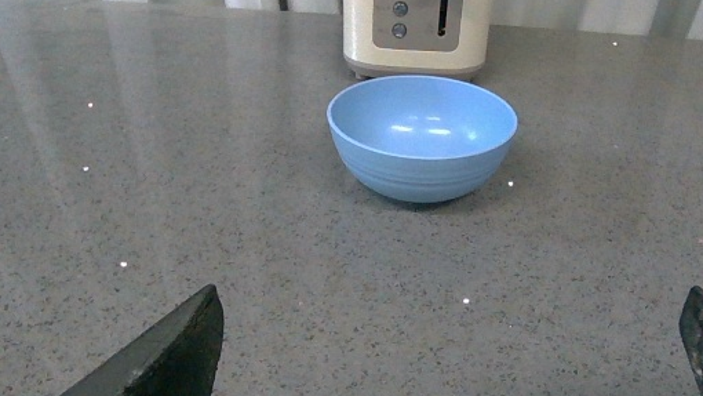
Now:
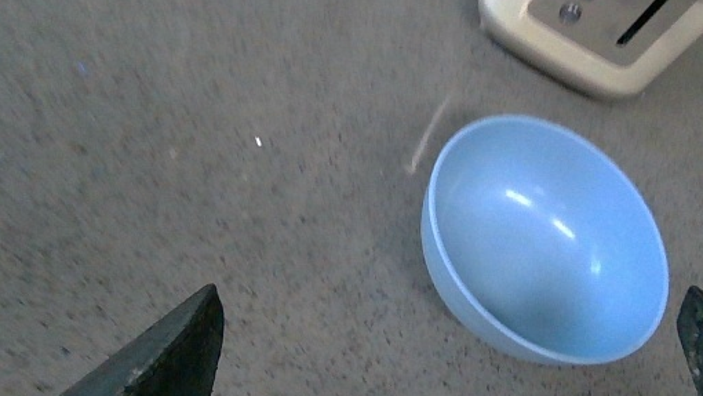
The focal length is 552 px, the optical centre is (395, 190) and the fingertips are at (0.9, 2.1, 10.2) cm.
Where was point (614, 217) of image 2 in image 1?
[472, 106]
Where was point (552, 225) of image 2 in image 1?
[436, 134]
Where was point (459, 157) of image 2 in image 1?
[347, 108]
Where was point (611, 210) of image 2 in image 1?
[470, 107]
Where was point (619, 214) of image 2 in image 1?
[475, 103]
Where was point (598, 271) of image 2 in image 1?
[478, 139]
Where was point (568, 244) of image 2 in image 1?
[452, 139]
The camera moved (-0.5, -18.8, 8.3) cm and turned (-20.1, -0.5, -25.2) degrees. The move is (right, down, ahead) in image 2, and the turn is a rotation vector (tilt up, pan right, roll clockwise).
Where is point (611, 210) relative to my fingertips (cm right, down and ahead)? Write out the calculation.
Same point in image 1: (470, 107)
Lens distortion: small
With the camera's turn undone = (470, 107) rotated by (20.1, 0.5, 25.2) degrees = (560, -56)
Parallax in y = -56 - 210 = -266 px
Pixels from centre = -56 - 190 = -246 px
Depth = (focal length × move down - pixels from centre × move ahead) / parallax = (552 × (-18.8) - (-246) × 8.3) / (-266) = (-10377.6 - (-2041.8)) / (-266) = -8335.8 / (-266) = 31.3 cm
Right of the camera = (x - centre x) × depth / focal length = (611 - 395) × 31.3 / 552 = 12.2 cm
Down from the camera = (y - centre y) × depth / focal length = (210 - 190) × 31.3 / 552 = 1.1 cm
Offset = (right, down, depth) - fingertips = (12.2, 1.1, 31.3) - (0.9, 2.1, 10.2) = (11.3, -1.0, 21.1) cm
Would closing now pinch that exact spot? no
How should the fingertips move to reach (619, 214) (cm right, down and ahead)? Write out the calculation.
Same point in image 1: (475, 103)
Lens distortion: small
With the camera's turn undone = (475, 103) rotated by (20.1, 0.5, 25.2) degrees = (567, -58)
Parallax in y = -58 - 214 = -272 px
Pixels from centre = -58 - 190 = -248 px
Depth = (focal length × move down - pixels from centre × move ahead) / parallax = (552 × (-18.8) - (-248) × 8.3) / (-272) = (-10377.6 - (-2058.4)) / (-272) = -8319.2 / (-272) = 30.6 cm
Right of the camera = (x - centre x) × depth / focal length = (619 - 395) × 30.6 / 552 = 12.4 cm
Down from the camera = (y - centre y) × depth / focal length = (214 - 190) × 30.6 / 552 = 1.3 cm
Offset = (right, down, depth) - fingertips = (12.4, 1.3, 30.6) - (0.9, 2.1, 10.2) = (11.5, -0.8, 20.4) cm
Would closing now pinch that exact spot? no
